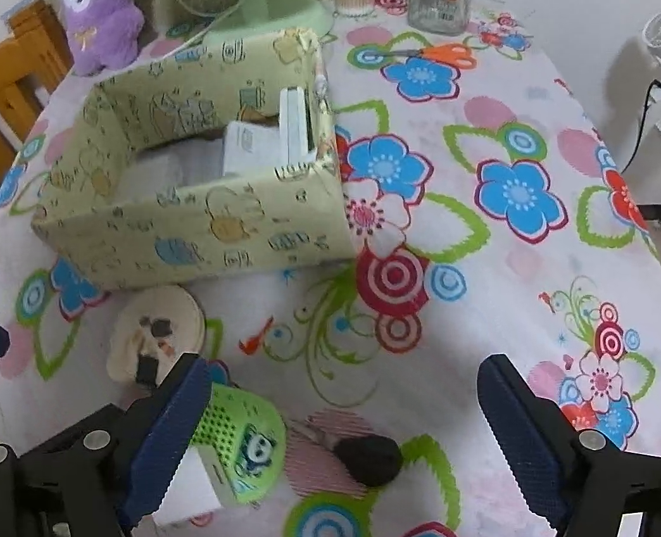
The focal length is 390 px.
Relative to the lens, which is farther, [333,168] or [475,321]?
[475,321]

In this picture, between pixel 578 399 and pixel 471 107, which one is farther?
pixel 471 107

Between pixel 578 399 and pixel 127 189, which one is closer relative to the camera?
pixel 578 399

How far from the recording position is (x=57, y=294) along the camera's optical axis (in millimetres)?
281

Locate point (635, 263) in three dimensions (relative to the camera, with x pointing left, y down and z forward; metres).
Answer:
(-0.245, -0.001, 0.244)

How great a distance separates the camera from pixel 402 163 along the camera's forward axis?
30.7 centimetres

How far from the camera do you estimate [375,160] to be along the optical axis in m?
0.31

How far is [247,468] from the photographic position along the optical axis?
0.668 ft

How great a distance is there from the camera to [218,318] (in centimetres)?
25.9

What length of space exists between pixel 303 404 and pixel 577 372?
7.11 inches

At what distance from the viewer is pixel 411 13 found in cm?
40.0

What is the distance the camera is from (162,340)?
240 millimetres

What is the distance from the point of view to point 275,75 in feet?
0.92

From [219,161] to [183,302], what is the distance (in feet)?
0.44

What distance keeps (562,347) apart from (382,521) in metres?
0.16

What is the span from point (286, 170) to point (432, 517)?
0.680 ft

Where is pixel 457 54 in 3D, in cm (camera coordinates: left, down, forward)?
(-14.4, -24.5, 38.1)
